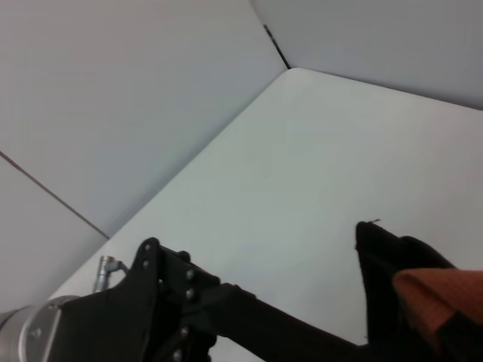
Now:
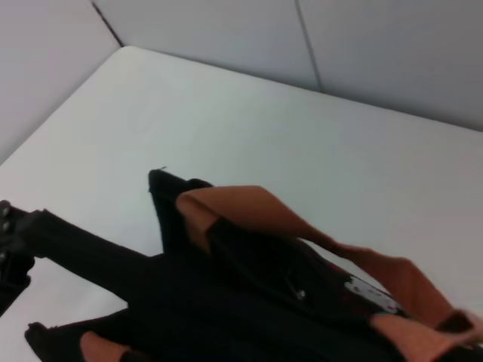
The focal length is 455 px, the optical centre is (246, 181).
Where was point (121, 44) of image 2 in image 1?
[288, 66]
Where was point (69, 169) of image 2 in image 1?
[231, 194]
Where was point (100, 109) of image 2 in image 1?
[264, 134]
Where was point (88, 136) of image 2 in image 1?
[251, 161]
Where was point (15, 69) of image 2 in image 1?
[188, 93]
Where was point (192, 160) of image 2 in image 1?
[364, 196]
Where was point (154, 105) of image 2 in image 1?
[320, 132]
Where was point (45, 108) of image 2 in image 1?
[211, 130]
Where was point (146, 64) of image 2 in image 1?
[314, 87]
